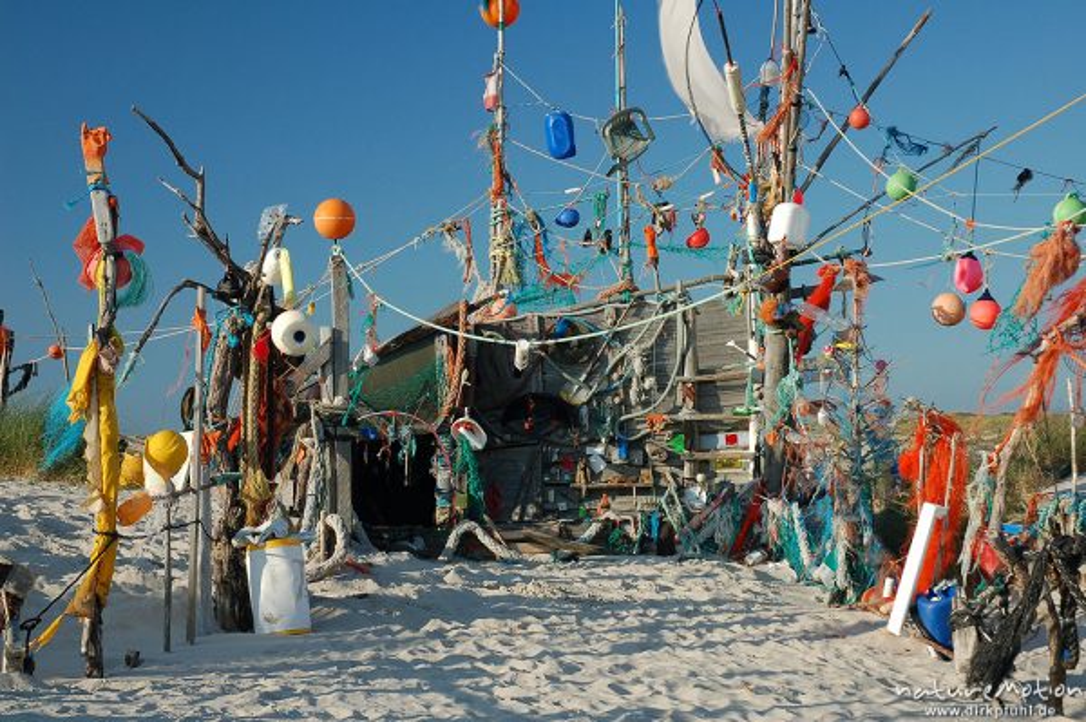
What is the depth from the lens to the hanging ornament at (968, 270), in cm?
1048.4
